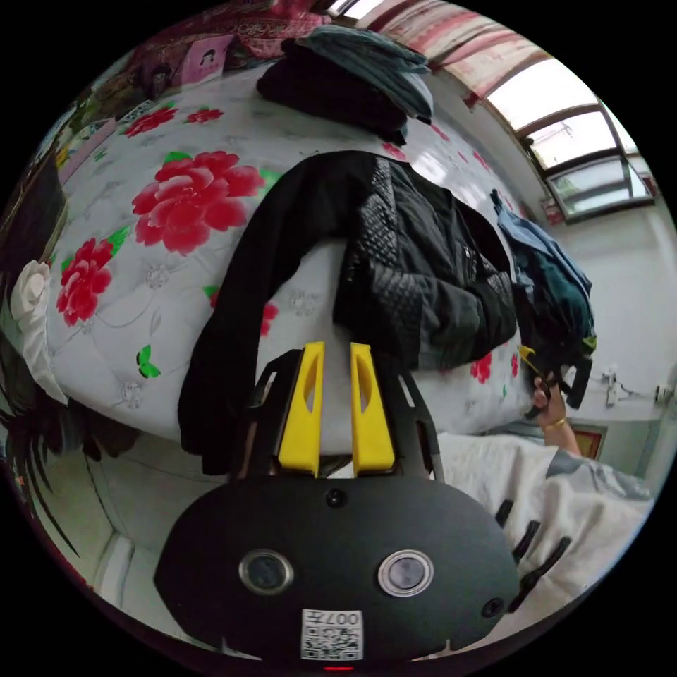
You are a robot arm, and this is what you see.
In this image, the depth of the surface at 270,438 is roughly 6.6 centimeters.
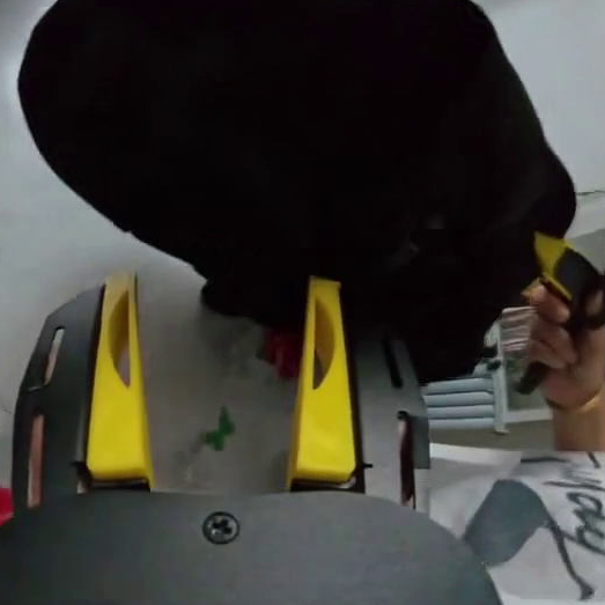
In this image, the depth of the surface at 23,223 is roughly 17.4 centimeters.
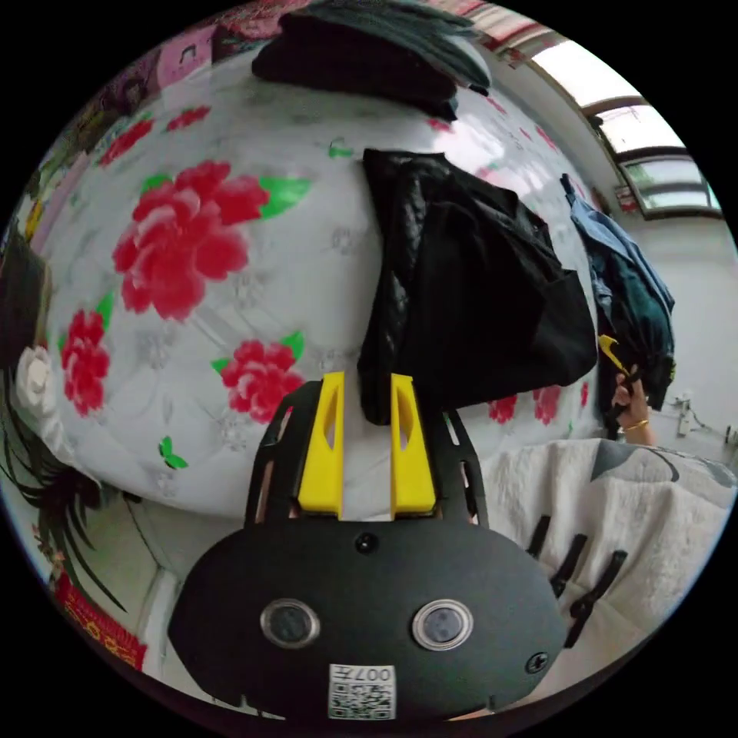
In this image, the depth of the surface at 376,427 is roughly 25.2 centimeters.
